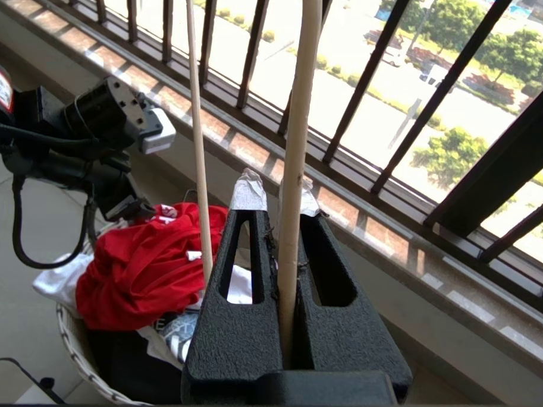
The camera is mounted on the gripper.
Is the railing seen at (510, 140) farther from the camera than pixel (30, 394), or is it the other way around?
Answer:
The railing seen at (510, 140), by depth.
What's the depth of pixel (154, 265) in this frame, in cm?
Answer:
It's about 54.9 cm away.
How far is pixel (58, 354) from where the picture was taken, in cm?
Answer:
That's 81.2 cm.
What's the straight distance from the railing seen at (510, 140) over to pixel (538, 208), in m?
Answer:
About 0.129 m apart.
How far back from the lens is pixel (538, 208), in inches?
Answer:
27.3 in or so.
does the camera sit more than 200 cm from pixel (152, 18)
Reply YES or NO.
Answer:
NO
